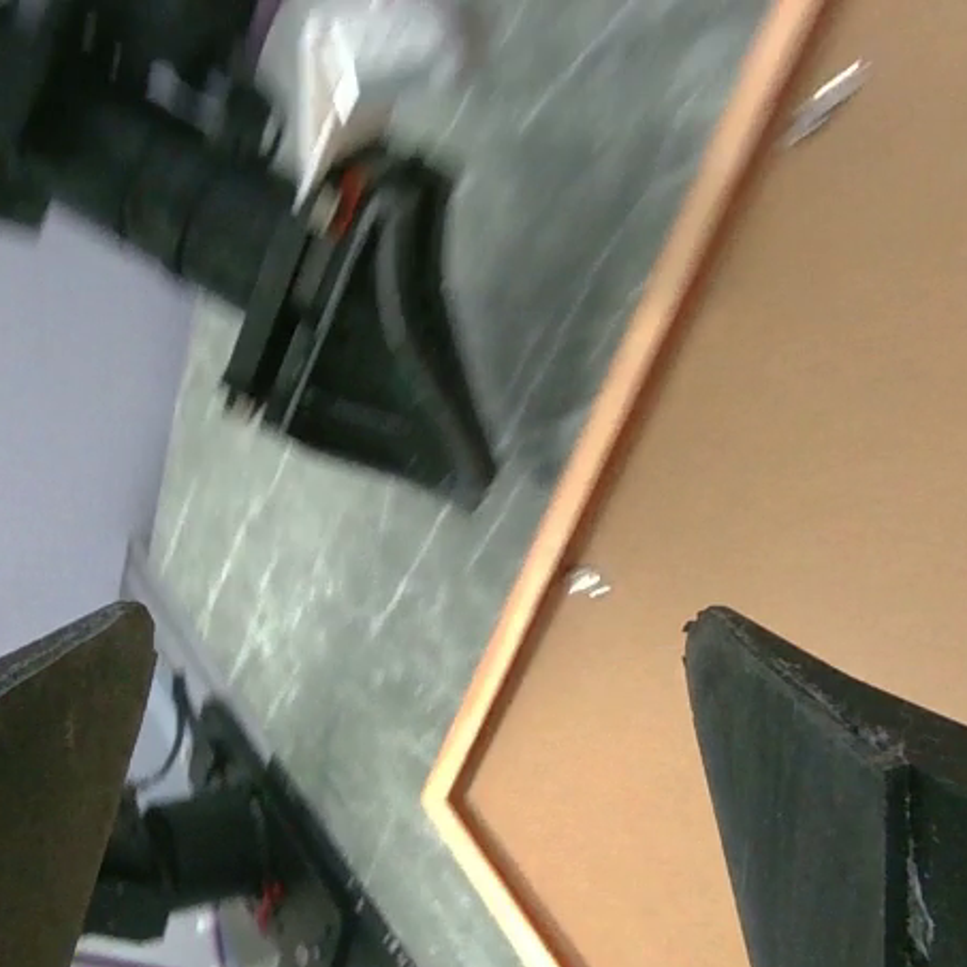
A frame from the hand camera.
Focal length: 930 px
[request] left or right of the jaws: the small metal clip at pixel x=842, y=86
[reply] For the small metal clip at pixel x=842, y=86, it's right.
